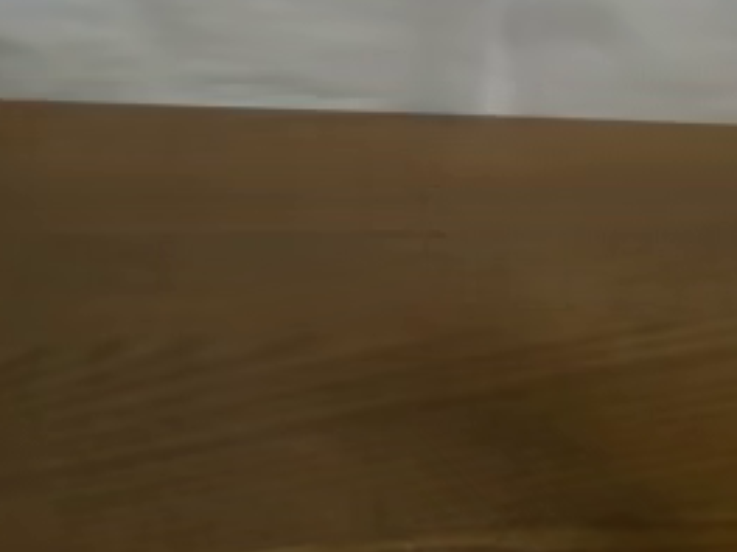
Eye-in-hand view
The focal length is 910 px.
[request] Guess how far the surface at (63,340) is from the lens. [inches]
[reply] approximately 15.9 inches
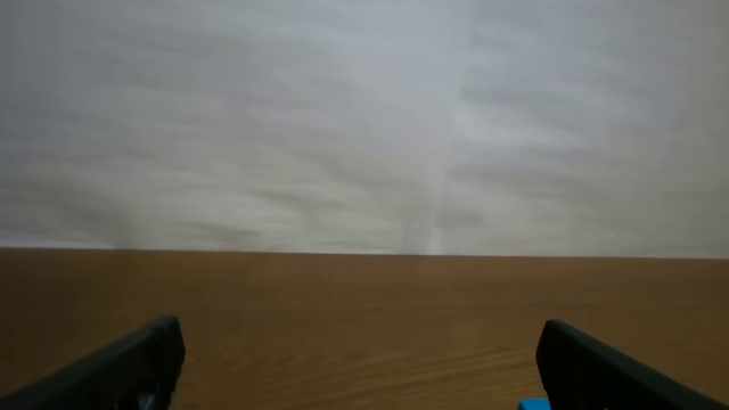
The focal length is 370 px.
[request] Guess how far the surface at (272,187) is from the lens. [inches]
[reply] approximately 24.6 inches
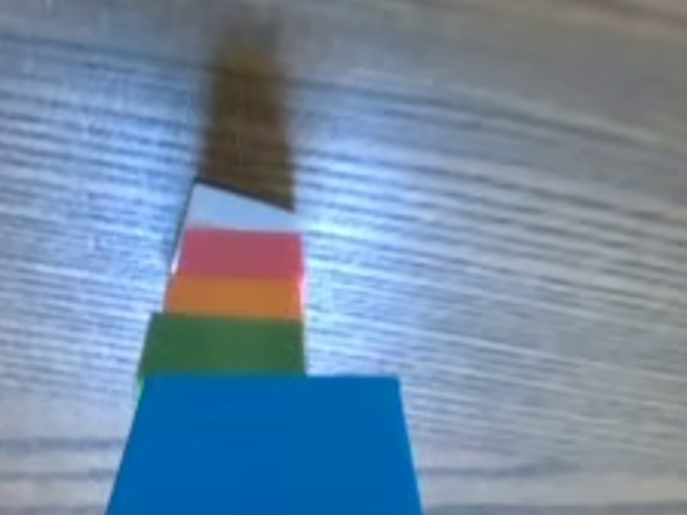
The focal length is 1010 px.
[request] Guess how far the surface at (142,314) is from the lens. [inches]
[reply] approximately 9.9 inches
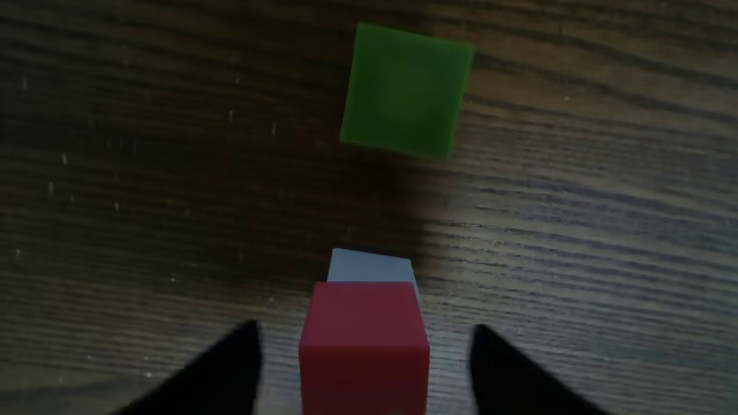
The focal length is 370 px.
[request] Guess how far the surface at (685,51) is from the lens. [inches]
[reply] approximately 4.2 inches
